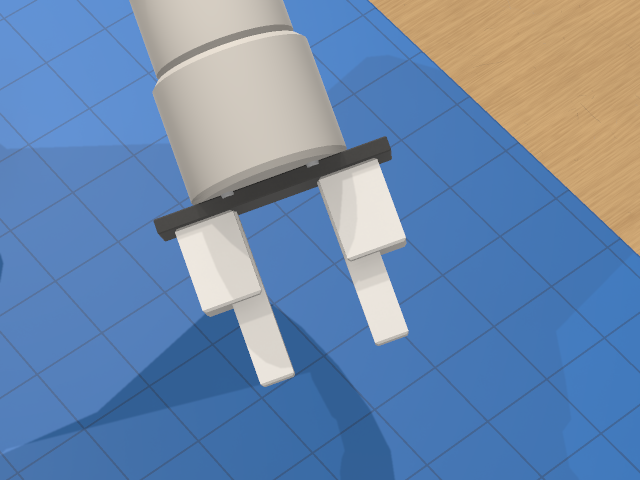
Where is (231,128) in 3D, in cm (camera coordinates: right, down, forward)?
(-3.3, -4.1, 86.7)

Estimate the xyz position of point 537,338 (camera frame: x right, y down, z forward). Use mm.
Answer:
(96, 43, 1035)

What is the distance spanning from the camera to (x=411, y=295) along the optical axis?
104.5cm

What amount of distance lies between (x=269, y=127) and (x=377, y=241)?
6.0 cm

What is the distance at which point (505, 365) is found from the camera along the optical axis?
102.6 centimetres

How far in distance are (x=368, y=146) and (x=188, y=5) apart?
8.5 centimetres

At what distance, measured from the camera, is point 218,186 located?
871 mm

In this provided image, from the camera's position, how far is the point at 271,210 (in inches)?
42.07

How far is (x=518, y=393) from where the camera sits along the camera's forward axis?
3.340 ft

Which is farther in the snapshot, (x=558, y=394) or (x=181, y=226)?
(x=558, y=394)

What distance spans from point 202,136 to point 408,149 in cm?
23.5

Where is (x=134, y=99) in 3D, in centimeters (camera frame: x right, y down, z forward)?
(-8.7, -6.6, 110.2)

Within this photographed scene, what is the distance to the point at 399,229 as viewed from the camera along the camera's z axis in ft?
2.889

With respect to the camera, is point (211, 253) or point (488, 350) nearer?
point (211, 253)

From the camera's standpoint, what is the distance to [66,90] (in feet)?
3.620

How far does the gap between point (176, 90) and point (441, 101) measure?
0.840 ft

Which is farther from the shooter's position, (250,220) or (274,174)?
(250,220)

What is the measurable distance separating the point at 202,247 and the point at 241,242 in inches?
0.58

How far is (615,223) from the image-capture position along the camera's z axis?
82.28 inches

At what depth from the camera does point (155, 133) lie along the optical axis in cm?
109.1

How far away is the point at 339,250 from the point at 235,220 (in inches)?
7.03
